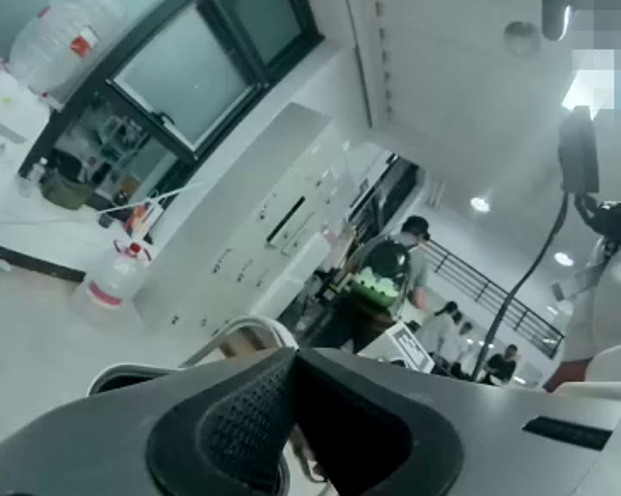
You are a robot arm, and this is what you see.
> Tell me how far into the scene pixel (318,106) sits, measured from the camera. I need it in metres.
1.97m
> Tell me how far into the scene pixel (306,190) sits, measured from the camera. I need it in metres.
1.80m
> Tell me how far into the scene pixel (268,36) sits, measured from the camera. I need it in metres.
1.65m
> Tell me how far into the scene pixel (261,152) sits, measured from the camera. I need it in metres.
1.63m
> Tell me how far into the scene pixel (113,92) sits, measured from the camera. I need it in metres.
1.04m
